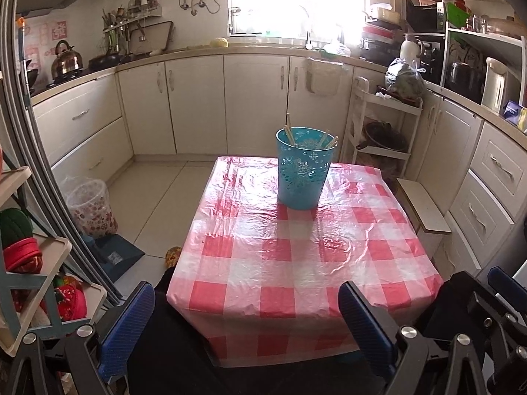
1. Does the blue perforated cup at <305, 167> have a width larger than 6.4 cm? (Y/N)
Y
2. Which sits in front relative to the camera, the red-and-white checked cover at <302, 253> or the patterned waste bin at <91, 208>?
the red-and-white checked cover
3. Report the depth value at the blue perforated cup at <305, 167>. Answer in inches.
17.0 in
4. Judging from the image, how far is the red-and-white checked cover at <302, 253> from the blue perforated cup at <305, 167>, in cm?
16.6 cm
